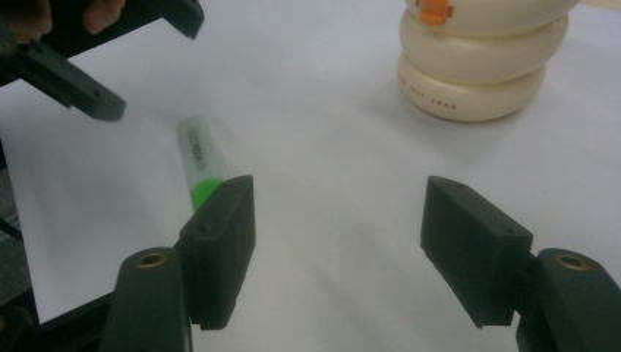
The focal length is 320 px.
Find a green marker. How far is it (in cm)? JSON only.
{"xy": [204, 165], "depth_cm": 23.5}
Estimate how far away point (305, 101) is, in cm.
27.4
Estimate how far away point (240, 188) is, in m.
0.090
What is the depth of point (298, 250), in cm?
18.9
